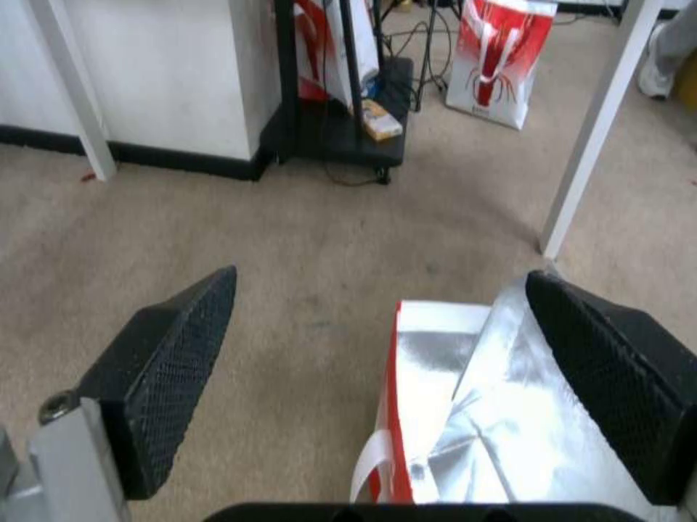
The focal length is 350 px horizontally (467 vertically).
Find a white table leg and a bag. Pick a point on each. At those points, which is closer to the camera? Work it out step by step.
White table leg: at (601, 113), depth ≈ 65.9 cm
Bag: at (504, 33), depth ≈ 114.8 cm
Compare the depths: 65.9 < 114.8
Answer: white table leg
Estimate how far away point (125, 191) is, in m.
0.972
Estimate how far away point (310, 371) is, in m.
0.644
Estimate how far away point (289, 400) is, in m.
0.607
